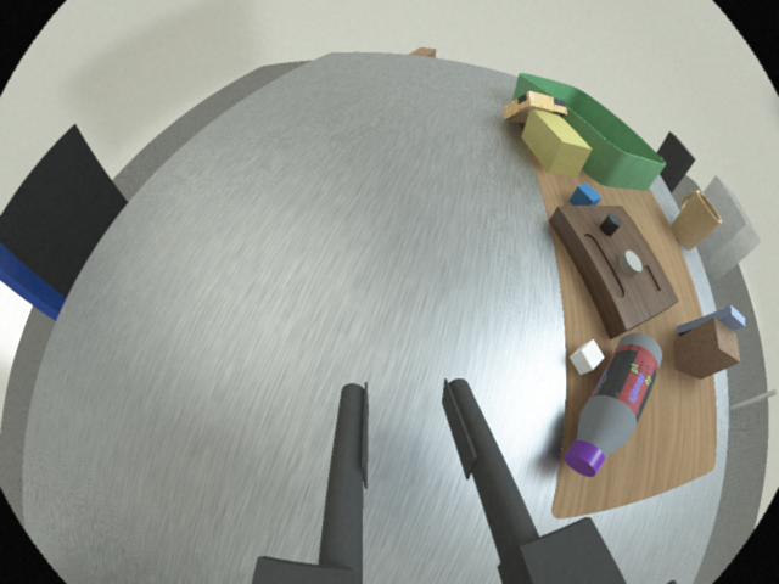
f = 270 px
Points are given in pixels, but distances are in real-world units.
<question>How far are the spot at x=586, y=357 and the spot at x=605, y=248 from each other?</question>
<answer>129 millimeters.</answer>
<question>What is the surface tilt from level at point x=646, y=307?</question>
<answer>0°.</answer>
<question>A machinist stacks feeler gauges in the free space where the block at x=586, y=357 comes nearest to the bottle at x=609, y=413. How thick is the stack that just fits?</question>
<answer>8 millimeters.</answer>
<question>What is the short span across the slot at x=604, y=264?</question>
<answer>20 millimeters.</answer>
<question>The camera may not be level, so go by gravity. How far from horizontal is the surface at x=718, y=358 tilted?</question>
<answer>90°.</answer>
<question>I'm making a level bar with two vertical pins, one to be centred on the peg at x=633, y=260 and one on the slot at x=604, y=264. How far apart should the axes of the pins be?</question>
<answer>38 millimeters.</answer>
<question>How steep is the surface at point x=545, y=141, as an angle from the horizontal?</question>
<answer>90°.</answer>
